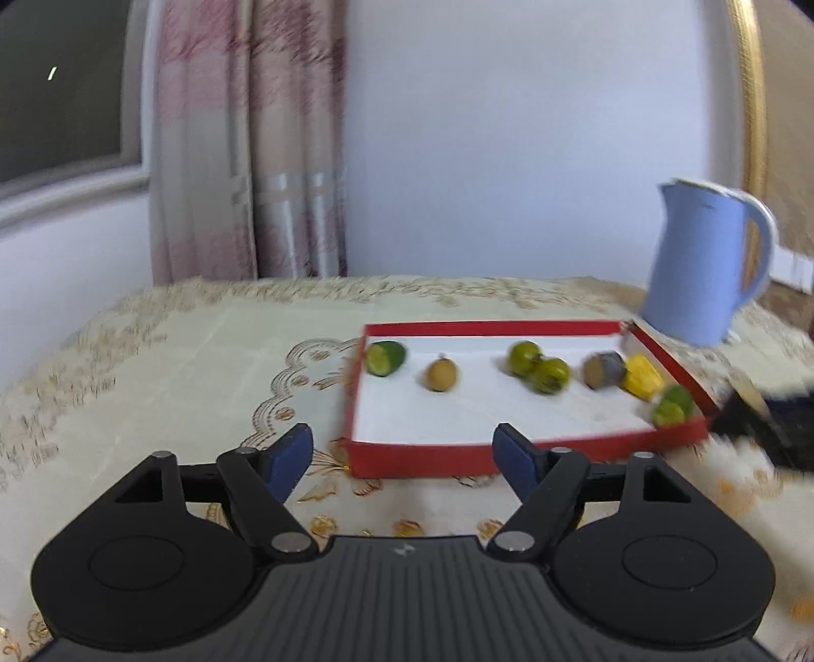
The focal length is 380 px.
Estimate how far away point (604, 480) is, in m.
0.083
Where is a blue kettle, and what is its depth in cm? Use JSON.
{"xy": [693, 300], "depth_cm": 42.5}
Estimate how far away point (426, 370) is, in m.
0.377
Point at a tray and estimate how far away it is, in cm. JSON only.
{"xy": [402, 431], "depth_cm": 29.9}
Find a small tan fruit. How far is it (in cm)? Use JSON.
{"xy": [442, 373], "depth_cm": 33.6}
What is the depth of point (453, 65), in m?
0.979
